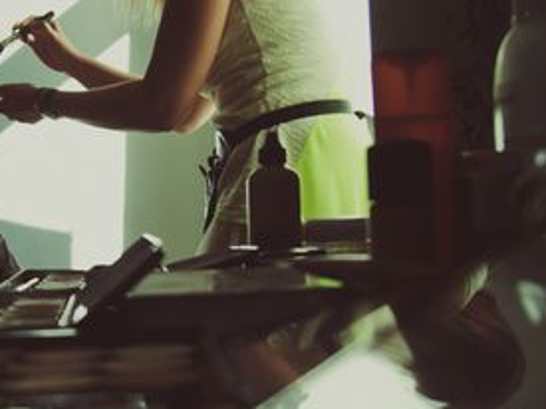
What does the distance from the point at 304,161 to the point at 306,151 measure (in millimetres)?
16

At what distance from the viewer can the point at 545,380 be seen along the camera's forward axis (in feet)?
1.68

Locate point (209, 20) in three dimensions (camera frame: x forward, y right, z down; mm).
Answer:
(1371, -94, -269)

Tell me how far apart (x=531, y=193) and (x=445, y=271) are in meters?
0.10

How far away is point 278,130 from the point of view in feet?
4.72

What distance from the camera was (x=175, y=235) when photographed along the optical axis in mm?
2683

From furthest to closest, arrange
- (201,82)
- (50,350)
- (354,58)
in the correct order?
(354,58) > (201,82) > (50,350)

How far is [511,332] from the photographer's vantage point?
24.7 inches

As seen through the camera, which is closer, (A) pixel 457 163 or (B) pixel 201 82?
(A) pixel 457 163

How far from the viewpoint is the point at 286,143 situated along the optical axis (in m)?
1.44

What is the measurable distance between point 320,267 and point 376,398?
38 centimetres

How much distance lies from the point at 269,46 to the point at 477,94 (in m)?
0.41

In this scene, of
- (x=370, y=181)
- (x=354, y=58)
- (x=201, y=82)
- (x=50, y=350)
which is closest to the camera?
(x=50, y=350)

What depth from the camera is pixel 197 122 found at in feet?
6.15

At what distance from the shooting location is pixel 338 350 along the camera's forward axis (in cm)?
62

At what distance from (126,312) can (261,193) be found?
488 millimetres

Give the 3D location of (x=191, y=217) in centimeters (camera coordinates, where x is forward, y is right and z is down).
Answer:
(270, -24, 4)

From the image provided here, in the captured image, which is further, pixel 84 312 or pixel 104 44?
pixel 104 44

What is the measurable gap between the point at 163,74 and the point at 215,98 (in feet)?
0.63

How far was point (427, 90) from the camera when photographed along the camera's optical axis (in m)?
0.89

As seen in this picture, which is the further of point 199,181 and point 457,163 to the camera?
point 199,181

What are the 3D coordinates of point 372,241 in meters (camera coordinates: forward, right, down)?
(0.86, 0.09, 0.03)

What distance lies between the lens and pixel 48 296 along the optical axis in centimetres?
107
